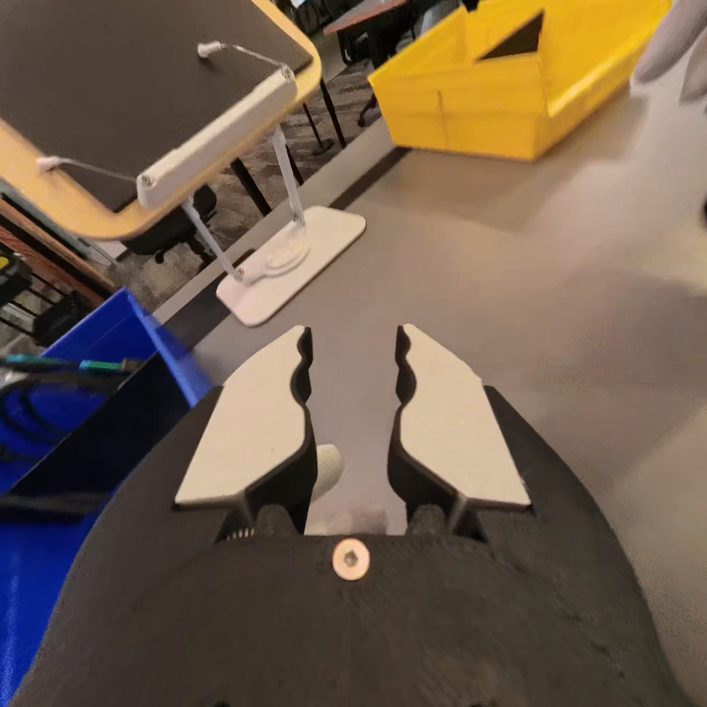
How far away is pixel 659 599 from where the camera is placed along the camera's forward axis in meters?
0.144

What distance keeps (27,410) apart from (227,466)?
0.374m

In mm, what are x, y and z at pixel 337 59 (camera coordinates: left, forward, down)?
(249, 4620, -4579)

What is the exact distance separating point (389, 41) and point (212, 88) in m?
2.735

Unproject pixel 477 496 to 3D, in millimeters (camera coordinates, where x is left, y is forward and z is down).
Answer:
(-26, 62, 30)

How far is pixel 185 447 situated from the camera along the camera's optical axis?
0.072 meters

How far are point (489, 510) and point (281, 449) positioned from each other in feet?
0.155

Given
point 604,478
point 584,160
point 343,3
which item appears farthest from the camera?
point 343,3

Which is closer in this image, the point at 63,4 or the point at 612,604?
the point at 612,604

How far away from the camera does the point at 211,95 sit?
310 mm

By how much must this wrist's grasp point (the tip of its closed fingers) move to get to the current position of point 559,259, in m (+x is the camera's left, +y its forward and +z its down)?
(-0.189, 0.130, -0.076)

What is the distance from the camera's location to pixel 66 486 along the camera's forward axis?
276mm

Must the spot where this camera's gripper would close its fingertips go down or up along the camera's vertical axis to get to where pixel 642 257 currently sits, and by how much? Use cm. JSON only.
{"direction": "up", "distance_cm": 6.8}

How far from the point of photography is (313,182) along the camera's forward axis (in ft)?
1.926

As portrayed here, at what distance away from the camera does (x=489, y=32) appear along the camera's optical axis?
1.538ft

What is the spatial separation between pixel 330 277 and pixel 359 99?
4.030m

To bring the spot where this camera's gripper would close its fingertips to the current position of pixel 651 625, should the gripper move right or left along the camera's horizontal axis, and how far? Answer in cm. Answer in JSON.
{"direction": "right", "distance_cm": 4.6}

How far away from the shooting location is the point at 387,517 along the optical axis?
0.681ft

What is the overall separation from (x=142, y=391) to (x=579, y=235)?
44.3 cm

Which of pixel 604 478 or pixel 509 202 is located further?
pixel 509 202

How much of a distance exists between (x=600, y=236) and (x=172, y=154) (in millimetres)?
400

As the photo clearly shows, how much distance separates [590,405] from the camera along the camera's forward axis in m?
0.199

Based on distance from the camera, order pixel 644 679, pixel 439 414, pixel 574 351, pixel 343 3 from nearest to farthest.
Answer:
1. pixel 644 679
2. pixel 439 414
3. pixel 574 351
4. pixel 343 3

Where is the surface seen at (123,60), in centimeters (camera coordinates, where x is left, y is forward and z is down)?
(22.8, 29.4, -29.0)

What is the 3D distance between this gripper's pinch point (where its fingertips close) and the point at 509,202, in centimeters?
31.2

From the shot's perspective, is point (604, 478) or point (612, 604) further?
point (604, 478)

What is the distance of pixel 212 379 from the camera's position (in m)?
0.363
